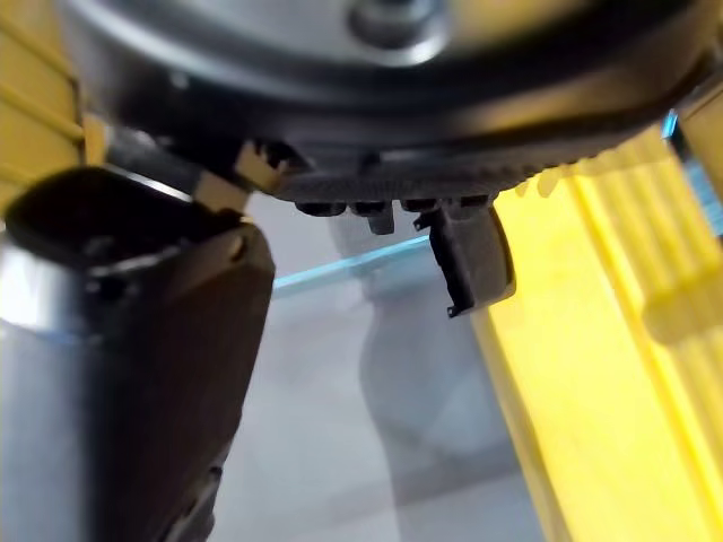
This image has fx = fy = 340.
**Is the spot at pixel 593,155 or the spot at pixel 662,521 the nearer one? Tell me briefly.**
The spot at pixel 593,155 is nearer.

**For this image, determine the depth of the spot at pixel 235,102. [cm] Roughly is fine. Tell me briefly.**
Somewhere near 5 cm.

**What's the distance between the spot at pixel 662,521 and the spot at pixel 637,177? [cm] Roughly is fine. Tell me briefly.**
About 17 cm.

